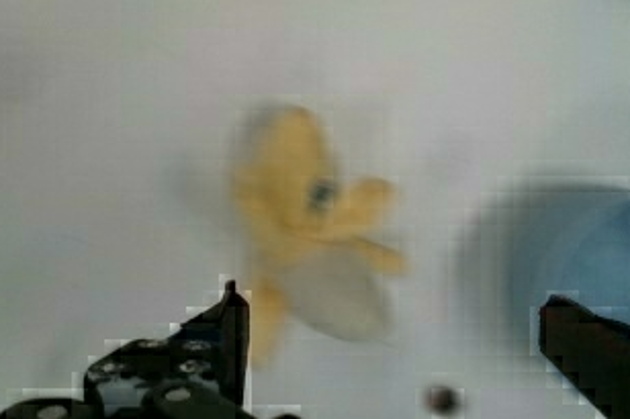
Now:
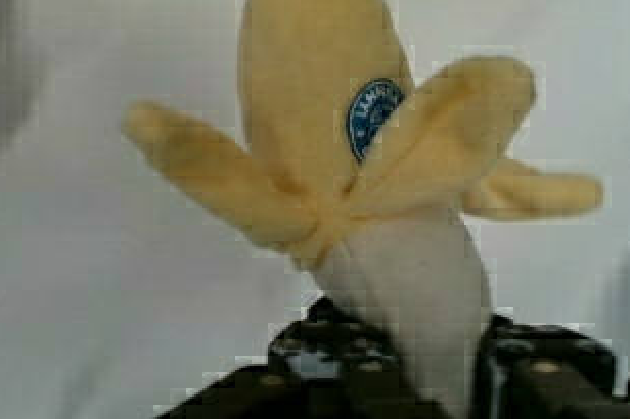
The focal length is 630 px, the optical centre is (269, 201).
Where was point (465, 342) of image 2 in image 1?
moved
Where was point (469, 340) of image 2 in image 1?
moved
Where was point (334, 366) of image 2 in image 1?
on the gripper
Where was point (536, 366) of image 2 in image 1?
on the gripper
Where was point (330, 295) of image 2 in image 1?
on the gripper
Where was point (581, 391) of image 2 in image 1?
on the gripper
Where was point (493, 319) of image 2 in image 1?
on the gripper
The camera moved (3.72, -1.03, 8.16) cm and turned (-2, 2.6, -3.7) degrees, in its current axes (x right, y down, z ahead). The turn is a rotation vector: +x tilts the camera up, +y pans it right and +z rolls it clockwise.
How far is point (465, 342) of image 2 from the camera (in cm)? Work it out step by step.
Match in image 1: it moved, so can't triangulate
Depth ≈ 13.2 cm
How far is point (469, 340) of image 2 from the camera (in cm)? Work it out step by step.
Match in image 1: it moved, so can't triangulate
Depth ≈ 13.2 cm
